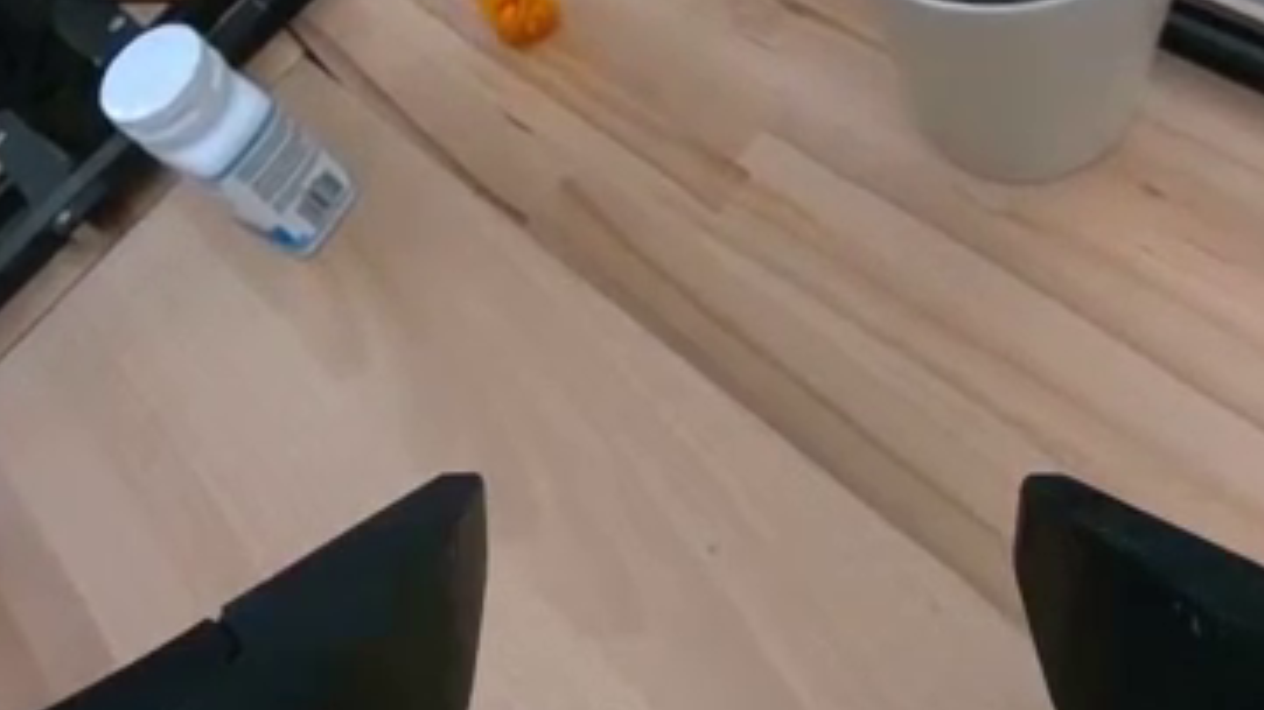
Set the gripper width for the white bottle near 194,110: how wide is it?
approx. 36 millimetres
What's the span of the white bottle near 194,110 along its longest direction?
approx. 90 millimetres
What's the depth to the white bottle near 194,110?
approx. 364 millimetres
